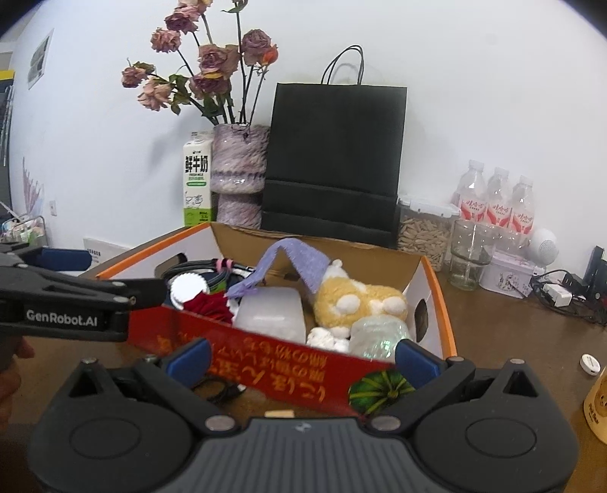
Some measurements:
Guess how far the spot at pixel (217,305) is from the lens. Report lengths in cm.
24.3 cm

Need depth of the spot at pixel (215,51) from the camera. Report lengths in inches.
13.9 in

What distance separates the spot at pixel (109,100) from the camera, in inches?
27.7 in

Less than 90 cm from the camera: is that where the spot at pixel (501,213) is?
yes

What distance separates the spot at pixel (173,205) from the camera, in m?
0.767 m

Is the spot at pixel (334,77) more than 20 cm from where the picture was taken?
yes

